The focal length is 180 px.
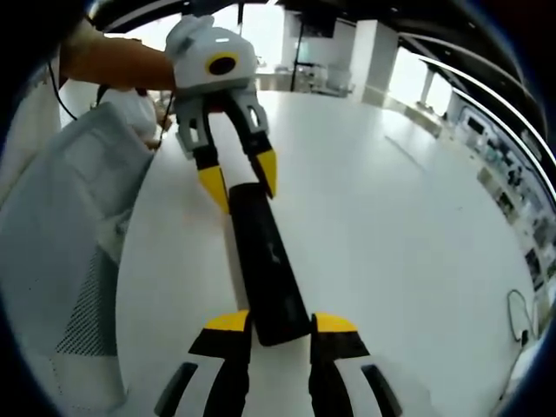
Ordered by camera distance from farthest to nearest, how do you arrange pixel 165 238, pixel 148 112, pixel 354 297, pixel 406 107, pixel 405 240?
1. pixel 406 107
2. pixel 148 112
3. pixel 405 240
4. pixel 165 238
5. pixel 354 297

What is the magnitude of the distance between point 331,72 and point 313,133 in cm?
291.5

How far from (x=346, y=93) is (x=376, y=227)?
3227mm

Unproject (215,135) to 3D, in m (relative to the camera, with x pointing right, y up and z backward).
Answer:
(-0.125, 0.169, -0.318)

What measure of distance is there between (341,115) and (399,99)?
301.8cm

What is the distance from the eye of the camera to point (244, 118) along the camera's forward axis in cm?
16.3

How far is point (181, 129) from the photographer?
5.56 inches

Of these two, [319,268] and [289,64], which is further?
[289,64]

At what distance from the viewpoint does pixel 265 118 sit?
170 mm

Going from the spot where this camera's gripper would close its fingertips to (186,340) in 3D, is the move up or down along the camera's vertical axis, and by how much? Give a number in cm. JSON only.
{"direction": "down", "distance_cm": 3.8}

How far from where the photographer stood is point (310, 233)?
18.7cm

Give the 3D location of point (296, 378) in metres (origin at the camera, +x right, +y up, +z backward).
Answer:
(0.014, -0.117, -0.100)

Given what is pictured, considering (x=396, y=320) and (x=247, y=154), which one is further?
(x=247, y=154)

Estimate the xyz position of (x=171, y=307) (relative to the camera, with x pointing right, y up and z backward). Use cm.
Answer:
(-9.1, -7.3, -12.5)

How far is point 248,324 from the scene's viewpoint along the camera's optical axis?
9.2 centimetres

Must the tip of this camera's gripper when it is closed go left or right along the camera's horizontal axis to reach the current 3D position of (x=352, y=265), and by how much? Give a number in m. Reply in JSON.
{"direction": "right", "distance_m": 0.061}

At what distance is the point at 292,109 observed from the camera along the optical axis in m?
0.459

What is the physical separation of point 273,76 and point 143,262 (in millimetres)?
2194

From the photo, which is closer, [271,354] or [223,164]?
[271,354]

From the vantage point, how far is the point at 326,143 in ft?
1.068

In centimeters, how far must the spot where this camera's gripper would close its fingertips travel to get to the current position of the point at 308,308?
2.4

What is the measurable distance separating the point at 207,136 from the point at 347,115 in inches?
20.52

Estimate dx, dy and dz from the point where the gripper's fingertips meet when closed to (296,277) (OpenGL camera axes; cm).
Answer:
(0.5, 0.7, -2.8)

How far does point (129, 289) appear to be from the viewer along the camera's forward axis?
4.92 inches

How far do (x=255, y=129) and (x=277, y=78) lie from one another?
2.088 meters

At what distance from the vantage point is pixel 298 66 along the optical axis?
1523mm

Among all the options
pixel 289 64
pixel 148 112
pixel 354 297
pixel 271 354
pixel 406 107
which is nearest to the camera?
pixel 271 354
